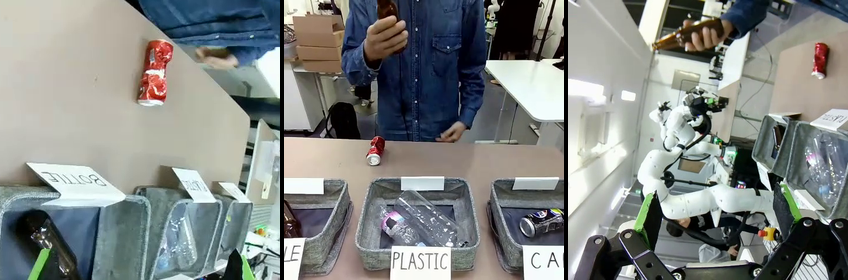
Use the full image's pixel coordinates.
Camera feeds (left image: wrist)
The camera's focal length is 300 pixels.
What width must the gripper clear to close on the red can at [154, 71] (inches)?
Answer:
2
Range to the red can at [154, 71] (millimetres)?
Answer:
554
